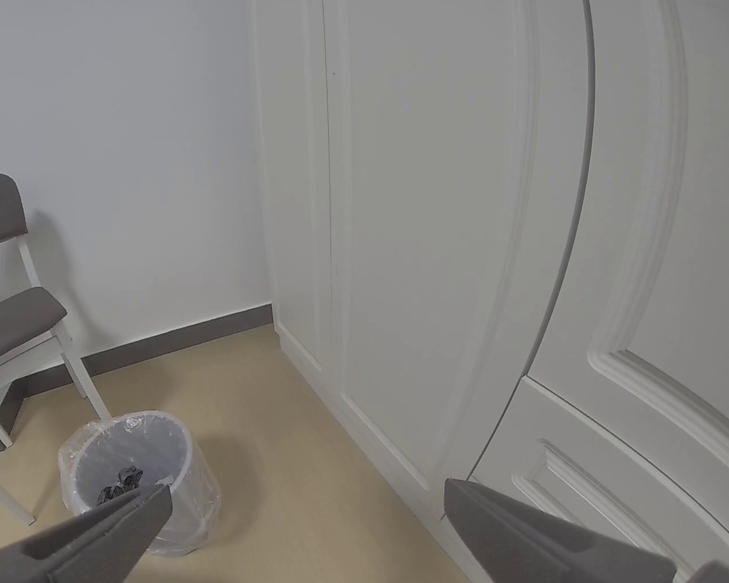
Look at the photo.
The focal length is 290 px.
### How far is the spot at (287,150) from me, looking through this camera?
around 63.3 centimetres

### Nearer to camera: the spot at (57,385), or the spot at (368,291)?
the spot at (368,291)

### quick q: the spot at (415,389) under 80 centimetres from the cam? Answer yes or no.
yes

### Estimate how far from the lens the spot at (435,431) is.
around 43.1 centimetres

